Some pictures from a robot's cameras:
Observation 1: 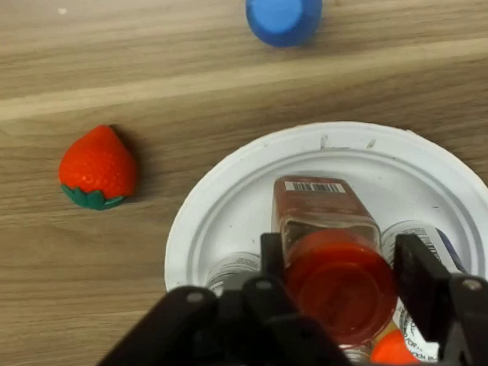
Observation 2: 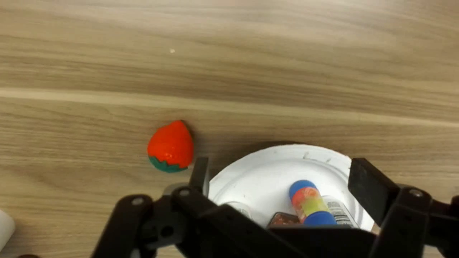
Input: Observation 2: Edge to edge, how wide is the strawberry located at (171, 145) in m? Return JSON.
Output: {"estimate_m": 0.043}
